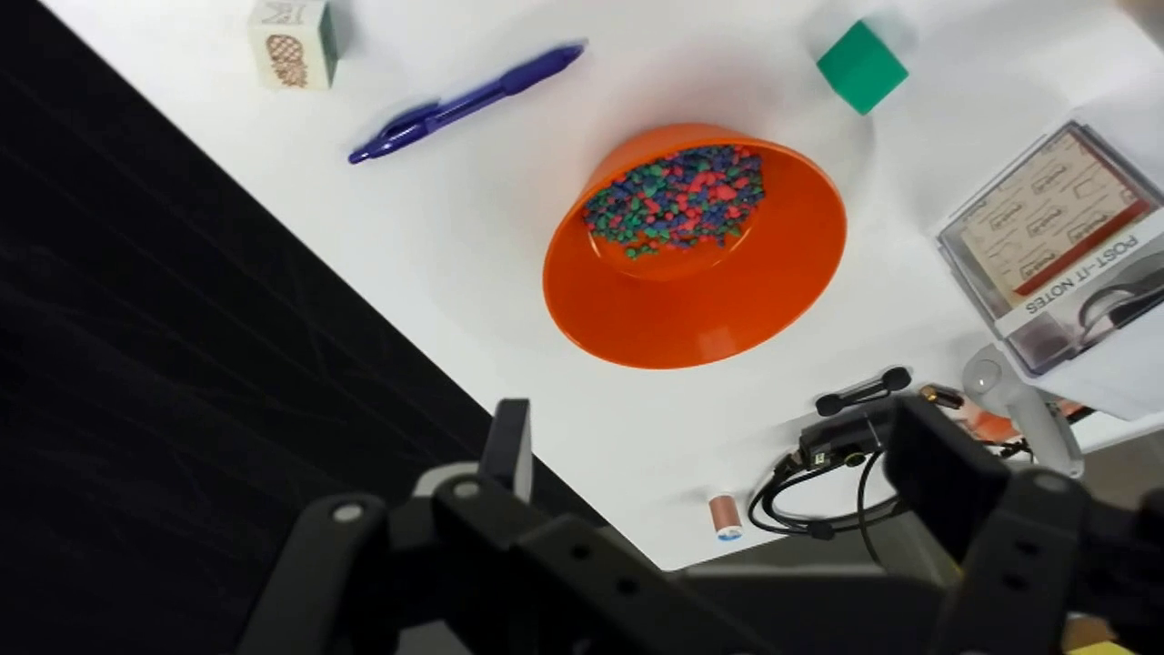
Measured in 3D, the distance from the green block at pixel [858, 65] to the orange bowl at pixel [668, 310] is nineteen centimetres.
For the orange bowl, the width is sixteen centimetres.
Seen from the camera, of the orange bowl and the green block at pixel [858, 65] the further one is the orange bowl.
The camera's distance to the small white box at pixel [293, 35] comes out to twenty-nine centimetres.
